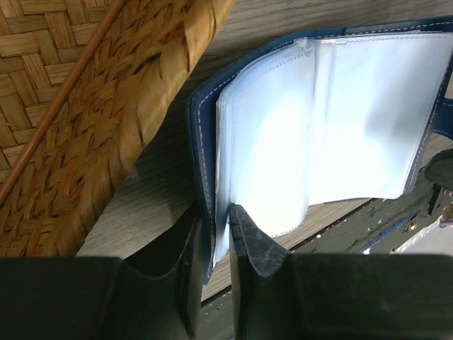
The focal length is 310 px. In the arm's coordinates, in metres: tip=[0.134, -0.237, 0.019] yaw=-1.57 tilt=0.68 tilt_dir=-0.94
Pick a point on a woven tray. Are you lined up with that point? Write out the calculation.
Woven tray: at (73, 131)
Where the gripper would land, going straight down: (205, 200)
Error right in the image ≈ -0.056 m
Error up in the image ≈ 0.057 m
Image right, in the arm's axes = (cos(yaw), sin(yaw)) = (cos(-1.57), sin(-1.57)) = (0.001, -1.000)
Image up, in the arm's axes = (-sin(yaw), cos(yaw)) = (1.000, 0.001)
Move = error right × image right + error up × image up = -0.056 × (0.001, -1.000) + 0.057 × (1.000, 0.001) = (0.057, 0.056) m
Goal = tip + move = (0.134, -0.237) + (0.057, 0.056) = (0.191, -0.181) m
Length of the move = √(0.057² + 0.056²) = 0.080 m
Lined up (within 0.02 m)? 0.080 ≥ 0.02, so no
